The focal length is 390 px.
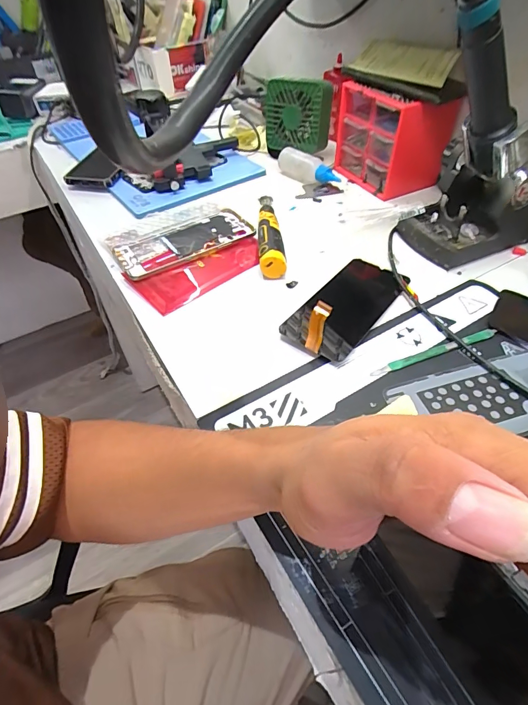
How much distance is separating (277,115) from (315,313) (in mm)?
448

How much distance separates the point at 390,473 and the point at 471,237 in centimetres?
46.6

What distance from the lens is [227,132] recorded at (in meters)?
0.72

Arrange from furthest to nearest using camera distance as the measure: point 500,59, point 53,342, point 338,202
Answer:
1. point 53,342
2. point 338,202
3. point 500,59

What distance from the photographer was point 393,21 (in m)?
0.58

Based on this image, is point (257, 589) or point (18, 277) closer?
point (257, 589)

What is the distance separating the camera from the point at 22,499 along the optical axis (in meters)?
0.25

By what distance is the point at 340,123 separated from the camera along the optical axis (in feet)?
1.93

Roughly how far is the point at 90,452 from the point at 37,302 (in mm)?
1243

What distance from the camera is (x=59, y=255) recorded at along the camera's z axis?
1.14m

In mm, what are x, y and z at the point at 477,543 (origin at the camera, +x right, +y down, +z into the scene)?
(52, 47, 97)

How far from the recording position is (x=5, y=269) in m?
1.17

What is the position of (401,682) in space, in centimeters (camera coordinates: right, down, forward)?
(7.4, 17.7, 21.2)

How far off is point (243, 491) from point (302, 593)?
0.275ft

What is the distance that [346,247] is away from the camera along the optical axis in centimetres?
47.9

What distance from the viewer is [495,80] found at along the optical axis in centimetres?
34.3

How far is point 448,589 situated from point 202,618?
274mm

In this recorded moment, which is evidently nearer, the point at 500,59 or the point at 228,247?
the point at 500,59

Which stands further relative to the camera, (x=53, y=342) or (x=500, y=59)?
(x=53, y=342)

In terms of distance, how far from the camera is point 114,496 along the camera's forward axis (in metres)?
0.26

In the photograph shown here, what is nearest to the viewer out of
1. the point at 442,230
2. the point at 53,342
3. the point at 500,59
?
the point at 500,59

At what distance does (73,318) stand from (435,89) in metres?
1.33

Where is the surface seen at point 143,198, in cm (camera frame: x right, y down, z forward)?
(-17.1, -21.9, 56.0)
